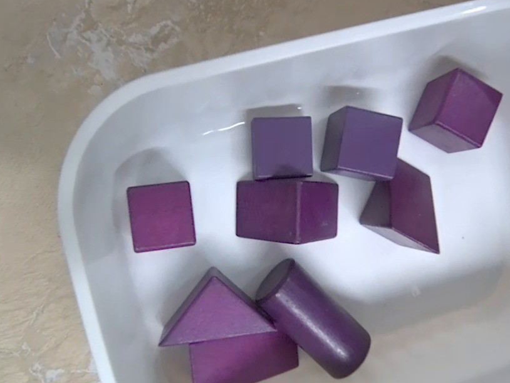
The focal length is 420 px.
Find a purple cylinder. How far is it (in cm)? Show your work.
Location: (304, 312)
Opposite edges: (293, 340), (332, 300)
Size in pixels = sqrt((332 - 293)^2 + (340 - 300)^2) = 56 px
Physical size ≈ 2.7 cm
Depth = focal length * physical size / size in pixels = 420 * 2.7 / 56 = 20.2 cm
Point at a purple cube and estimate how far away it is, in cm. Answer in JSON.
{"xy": [362, 140], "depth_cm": 20.8}
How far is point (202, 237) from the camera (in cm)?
23.1
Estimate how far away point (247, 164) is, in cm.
23.1
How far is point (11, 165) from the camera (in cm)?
21.5
